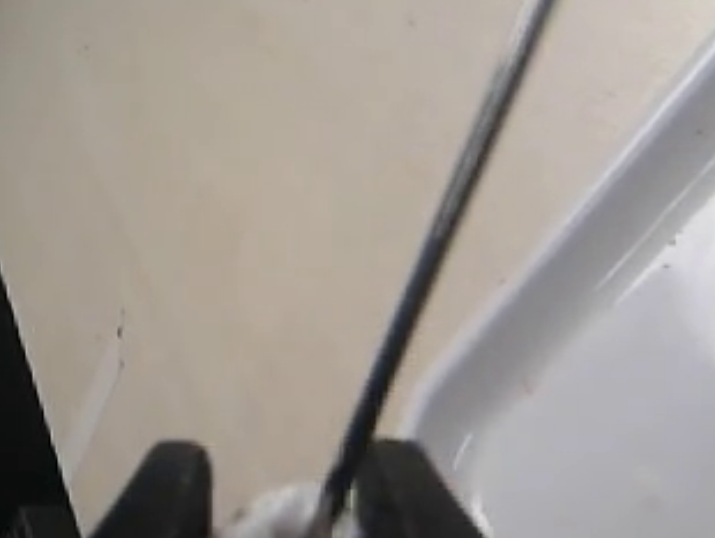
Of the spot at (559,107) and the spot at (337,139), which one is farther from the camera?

The spot at (337,139).

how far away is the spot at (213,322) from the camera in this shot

About 402 millimeters.

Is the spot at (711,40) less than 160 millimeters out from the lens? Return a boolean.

False

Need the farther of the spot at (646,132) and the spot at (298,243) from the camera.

The spot at (298,243).

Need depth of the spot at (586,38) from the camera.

About 269 millimeters.

